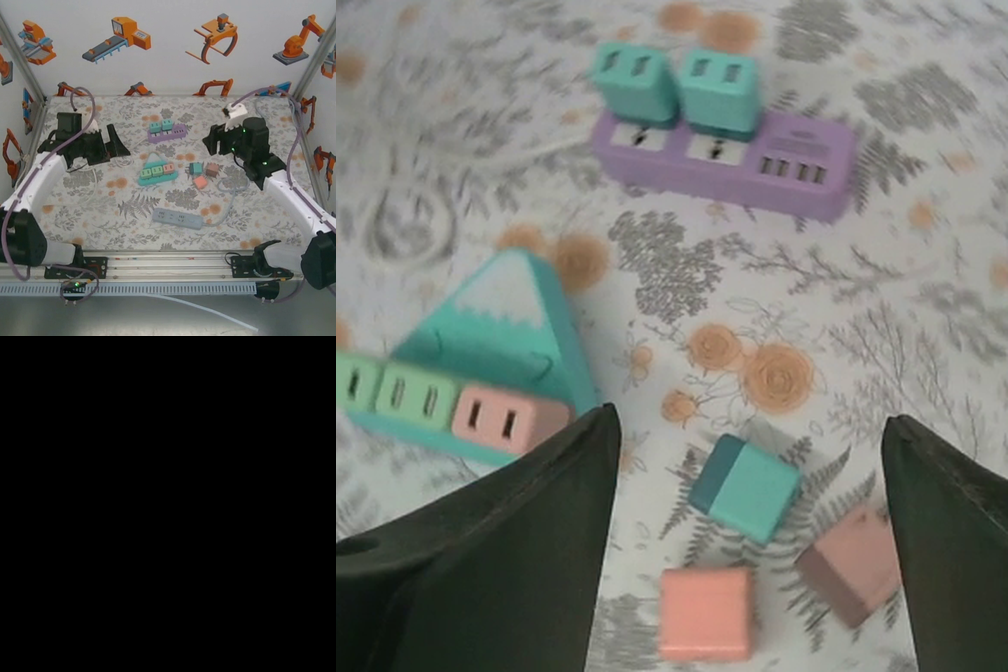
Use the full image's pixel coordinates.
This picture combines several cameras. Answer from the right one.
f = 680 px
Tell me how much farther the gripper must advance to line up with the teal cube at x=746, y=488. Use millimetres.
78
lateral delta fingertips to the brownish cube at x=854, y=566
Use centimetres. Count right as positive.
4.6
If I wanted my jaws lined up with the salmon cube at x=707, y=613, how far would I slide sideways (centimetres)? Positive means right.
-2.2
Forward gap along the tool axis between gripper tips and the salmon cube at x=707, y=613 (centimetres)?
2.4
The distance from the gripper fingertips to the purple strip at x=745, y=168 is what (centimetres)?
27.2
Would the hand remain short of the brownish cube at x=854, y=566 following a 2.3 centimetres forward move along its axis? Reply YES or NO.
YES
